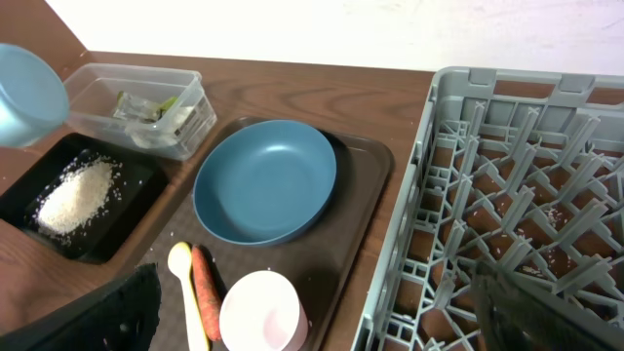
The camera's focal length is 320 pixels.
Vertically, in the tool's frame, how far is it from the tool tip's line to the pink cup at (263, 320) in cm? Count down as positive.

16.6

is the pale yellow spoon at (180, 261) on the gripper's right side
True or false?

False.

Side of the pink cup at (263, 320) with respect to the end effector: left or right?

left

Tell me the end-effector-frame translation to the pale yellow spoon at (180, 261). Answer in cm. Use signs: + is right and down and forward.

[-17.5, 21.4, 26.5]

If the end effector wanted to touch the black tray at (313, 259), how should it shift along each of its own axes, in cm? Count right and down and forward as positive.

[0.4, 19.0, 24.3]

